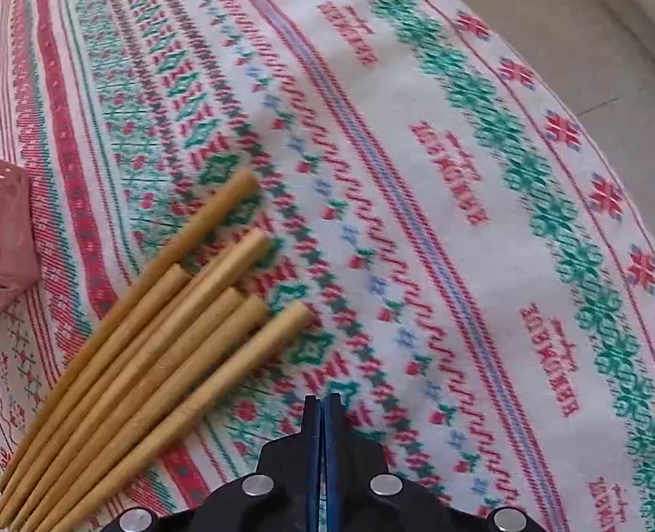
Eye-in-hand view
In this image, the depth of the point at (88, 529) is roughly 12.5 cm.
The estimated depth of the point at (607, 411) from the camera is 9.5 cm.
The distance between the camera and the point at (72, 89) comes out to 15.6 cm.
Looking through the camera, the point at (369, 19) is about 12.7 cm away.
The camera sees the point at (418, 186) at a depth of 11.7 cm.
